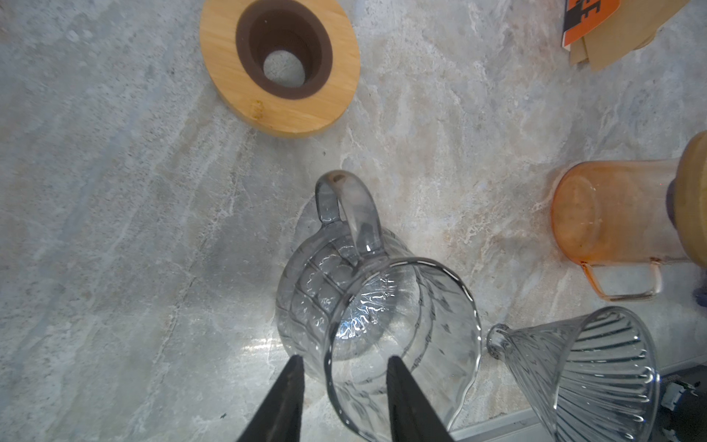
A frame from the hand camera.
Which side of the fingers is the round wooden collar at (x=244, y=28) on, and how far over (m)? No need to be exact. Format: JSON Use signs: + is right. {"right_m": -0.06}
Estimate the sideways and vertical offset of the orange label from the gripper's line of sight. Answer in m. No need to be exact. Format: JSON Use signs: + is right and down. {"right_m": 0.25, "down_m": -0.15}
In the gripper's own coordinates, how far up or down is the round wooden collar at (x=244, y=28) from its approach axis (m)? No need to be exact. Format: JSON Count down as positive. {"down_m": -0.12}
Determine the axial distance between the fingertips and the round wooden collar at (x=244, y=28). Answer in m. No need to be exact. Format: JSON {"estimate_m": 0.13}
